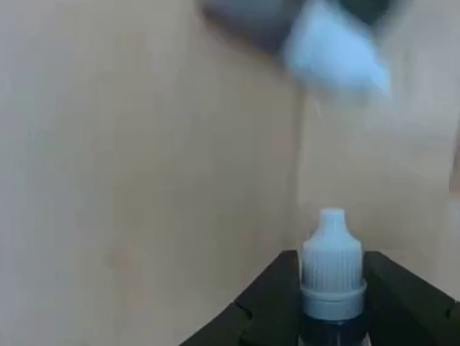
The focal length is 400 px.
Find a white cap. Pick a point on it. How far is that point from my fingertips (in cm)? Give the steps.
Where the fingertips would meet: pixel (330, 266), depth: about 10.9 cm
White cap: pixel (333, 282), depth: about 9.4 cm
Ahead = object depth - fingertip depth = 9.4 - 10.9 = -1.5 cm
Right of the fingertips: about -0.1 cm
Down from the fingertips: about 0.1 cm
Distance = sqrt(ahead^2 + right^2 + down^2) = sqrt((-1.5)^2 + (-0.1)^2 + 0.1^2) = 1.5 cm
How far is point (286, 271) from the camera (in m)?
0.09
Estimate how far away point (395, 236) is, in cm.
11.8
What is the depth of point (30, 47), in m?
0.11
